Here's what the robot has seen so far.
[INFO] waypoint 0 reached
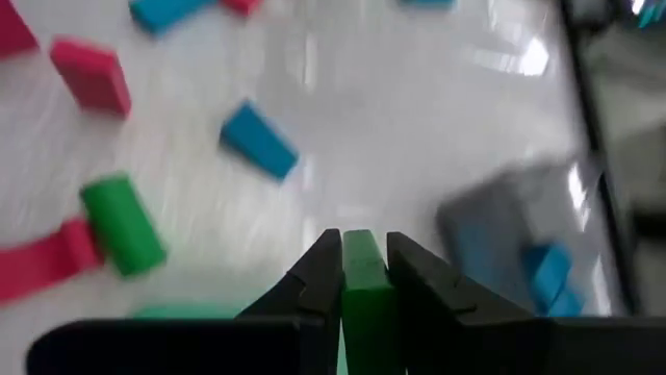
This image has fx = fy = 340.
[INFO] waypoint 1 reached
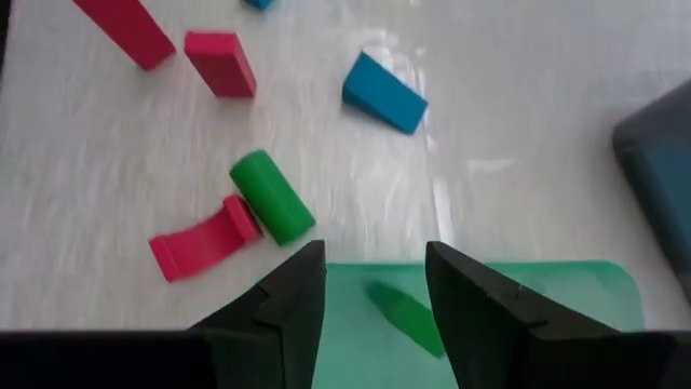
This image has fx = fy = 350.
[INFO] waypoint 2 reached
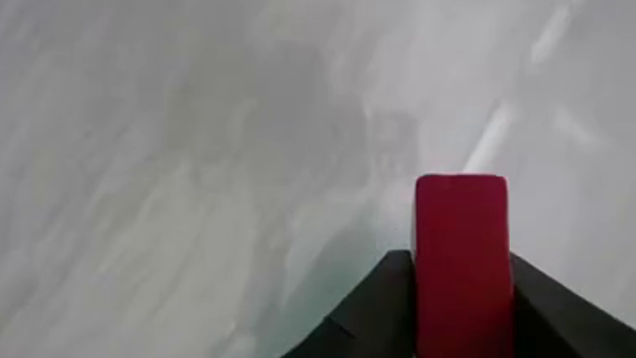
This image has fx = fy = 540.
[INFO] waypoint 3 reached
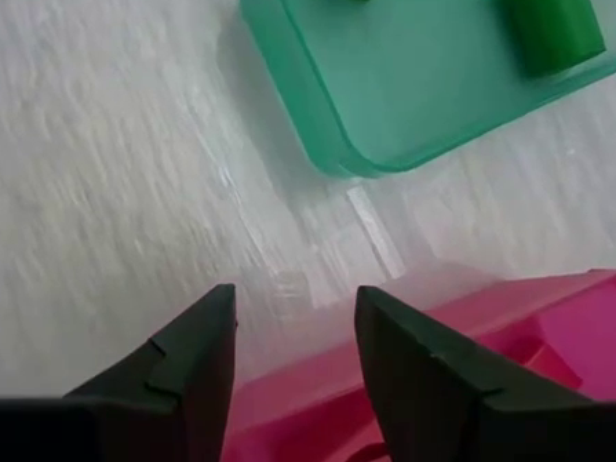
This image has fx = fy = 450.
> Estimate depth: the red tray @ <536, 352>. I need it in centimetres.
23.0 cm
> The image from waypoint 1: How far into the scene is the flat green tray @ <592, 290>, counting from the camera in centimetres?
25.2 cm
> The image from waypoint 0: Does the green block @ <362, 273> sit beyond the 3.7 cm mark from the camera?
yes
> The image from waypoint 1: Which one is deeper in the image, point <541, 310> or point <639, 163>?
point <639, 163>
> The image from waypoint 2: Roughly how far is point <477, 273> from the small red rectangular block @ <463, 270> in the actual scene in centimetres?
0.2 cm
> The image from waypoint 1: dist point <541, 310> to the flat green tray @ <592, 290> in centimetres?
24.4 cm
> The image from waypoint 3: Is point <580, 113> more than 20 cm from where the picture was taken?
yes
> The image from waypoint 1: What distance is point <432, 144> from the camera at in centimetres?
26.8 cm
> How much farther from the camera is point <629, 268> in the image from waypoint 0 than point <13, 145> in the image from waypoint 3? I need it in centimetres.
20.5 cm
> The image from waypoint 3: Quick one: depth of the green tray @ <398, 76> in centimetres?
23.8 cm
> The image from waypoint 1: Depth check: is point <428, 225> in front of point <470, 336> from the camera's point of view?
no
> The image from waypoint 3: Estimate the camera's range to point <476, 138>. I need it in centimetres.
24.7 cm
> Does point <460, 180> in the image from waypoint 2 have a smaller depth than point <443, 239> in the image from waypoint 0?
yes
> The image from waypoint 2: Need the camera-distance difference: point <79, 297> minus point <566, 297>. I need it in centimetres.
16.4 cm
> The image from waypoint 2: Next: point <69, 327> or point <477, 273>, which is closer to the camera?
point <477, 273>
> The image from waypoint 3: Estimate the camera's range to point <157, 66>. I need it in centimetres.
21.1 cm
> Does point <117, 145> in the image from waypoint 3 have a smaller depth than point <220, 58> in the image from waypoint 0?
yes
